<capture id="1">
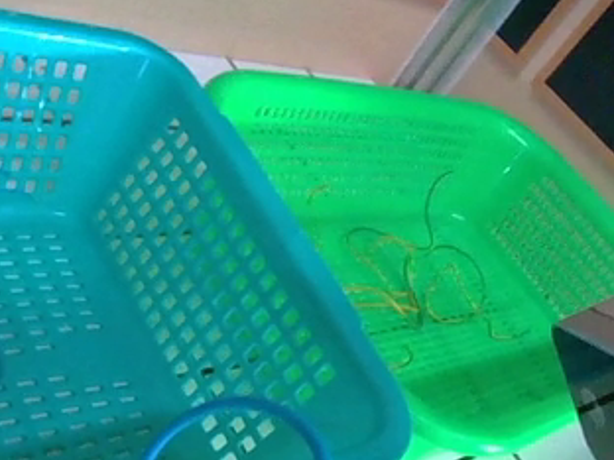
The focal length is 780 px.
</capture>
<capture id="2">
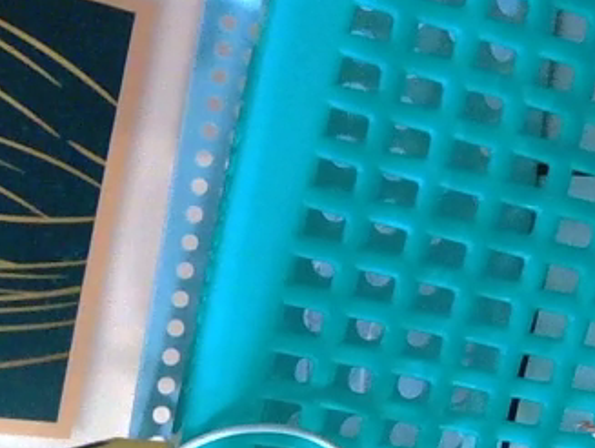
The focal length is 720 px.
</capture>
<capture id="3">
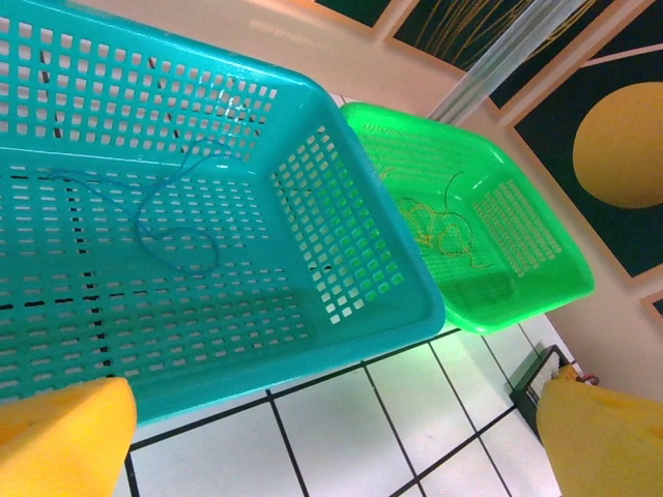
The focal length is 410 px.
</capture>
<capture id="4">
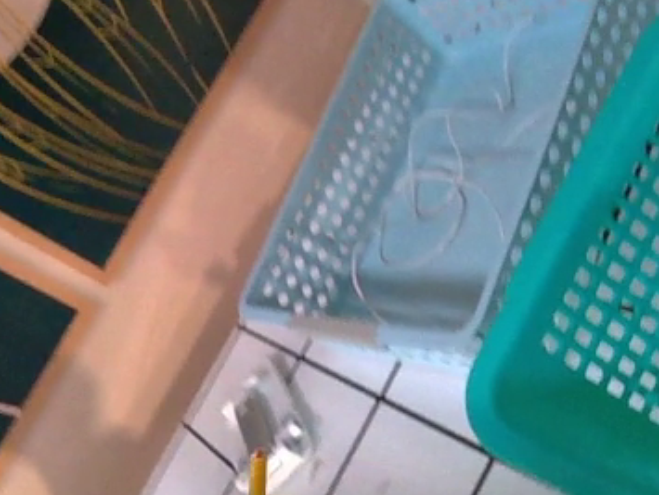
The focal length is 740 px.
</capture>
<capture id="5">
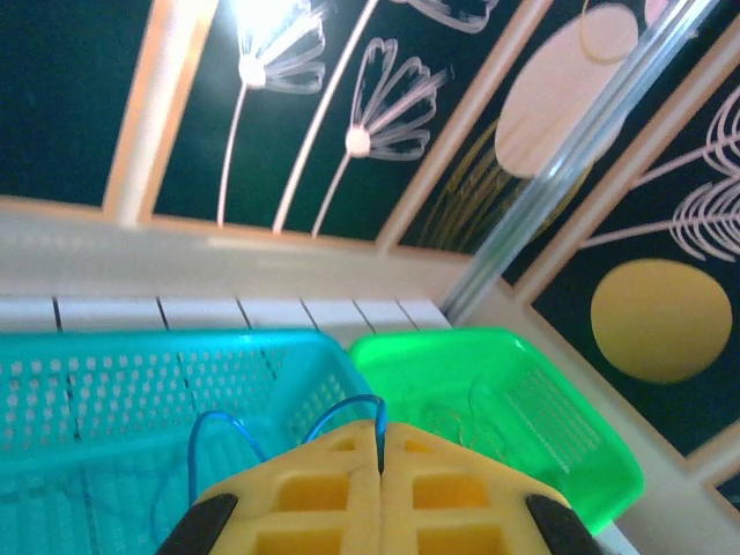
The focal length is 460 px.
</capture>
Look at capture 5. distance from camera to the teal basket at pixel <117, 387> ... 35 cm.
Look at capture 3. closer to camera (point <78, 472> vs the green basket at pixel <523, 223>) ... Point <78, 472>.
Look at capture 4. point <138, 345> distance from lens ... 69 cm.
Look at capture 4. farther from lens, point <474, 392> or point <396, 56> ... Point <396, 56>.
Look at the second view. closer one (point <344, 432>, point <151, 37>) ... Point <344, 432>.
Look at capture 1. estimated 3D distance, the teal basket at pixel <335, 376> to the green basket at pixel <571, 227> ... 38 cm.
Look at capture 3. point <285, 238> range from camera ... 39 cm.
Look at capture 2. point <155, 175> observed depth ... 55 cm.
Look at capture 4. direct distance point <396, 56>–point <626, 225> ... 31 cm.
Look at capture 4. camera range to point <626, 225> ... 33 cm.
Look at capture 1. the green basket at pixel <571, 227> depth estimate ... 64 cm.
